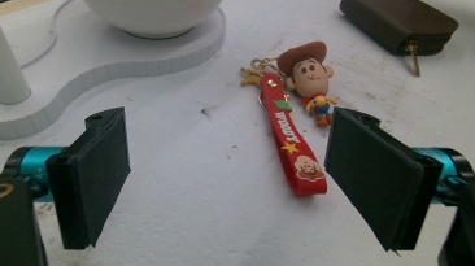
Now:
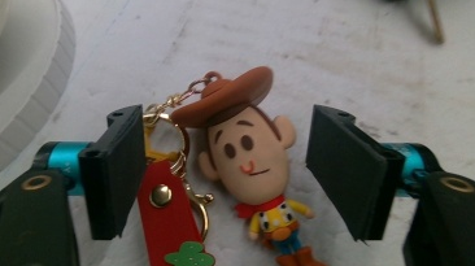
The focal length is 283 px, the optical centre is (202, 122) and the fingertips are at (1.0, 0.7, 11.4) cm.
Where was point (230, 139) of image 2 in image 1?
[305, 66]
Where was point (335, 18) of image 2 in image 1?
[361, 55]
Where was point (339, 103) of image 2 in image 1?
[356, 83]
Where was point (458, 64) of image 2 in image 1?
[425, 85]
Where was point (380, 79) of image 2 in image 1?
[381, 81]
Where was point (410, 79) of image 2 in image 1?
[397, 84]
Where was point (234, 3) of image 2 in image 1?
[307, 37]
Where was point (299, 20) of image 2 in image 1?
[341, 51]
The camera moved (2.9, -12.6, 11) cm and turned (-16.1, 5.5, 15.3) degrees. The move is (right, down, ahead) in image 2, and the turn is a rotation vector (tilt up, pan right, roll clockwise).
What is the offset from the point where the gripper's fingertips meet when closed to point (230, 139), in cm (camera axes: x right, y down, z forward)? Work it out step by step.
In image 1: (305, 66)
Lens distortion: small
Without the rotation = (305, 66) rotated by (16.1, -5.5, -15.3) degrees = (254, -45)
Parallax in y = -45 − 139 = -184 px
Pixels from centre = -45 − 122 = -167 px
Depth = (focal length × move down − pixels from centre × move ahead) / parallax = (283 × (-12.6) − (-167) × 11) / (-184) = (-3565.8 − (-1837)) / (-184) = -1728.8 / (-184) = 9.4 cm
Right of the camera = (x − centre x) × depth / focal length = (230 − 202) × 9.4 / 283 = 0.9 cm
Down from the camera = (y − centre y) × depth / focal length = (139 − 122) × 9.4 / 283 = 0.6 cm
Offset = (right, down, depth) − fingertips = (0.9, 0.6, 9.4) − (1.0, 0.7, 11.4) = (-0.1, -0.1, -2.0) cm
Between the fingers? yes
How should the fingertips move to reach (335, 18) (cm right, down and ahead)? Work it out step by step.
In image 1: (361, 55)
Lens distortion: small
Without the rotation = (361, 55) rotated by (16.1, -5.5, -15.3) degrees = (310, -73)
Parallax in y = -73 − 18 = -91 px
Pixels from centre = -73 − 122 = -195 px
Depth = (focal length × move down − pixels from centre × move ahead) / parallax = (283 × (-12.6) − (-195) × 11) / (-91) = (-3565.8 − (-2145)) / (-91) = -1420.8 / (-91) = 15.6 cm
Right of the camera = (x − centre x) × depth / focal length = (335 − 202) × 15.6 / 283 = 7.3 cm
Down from the camera = (y − centre y) × depth / focal length = (18 − 122) × 15.6 / 283 = -5.7 cm
Offset = (right, down, depth) − fingertips = (7.3, -5.7, 15.6) − (1.0, 0.7, 11.4) = (6.3, -6.4, 4.2) cm
Between the fingers? no
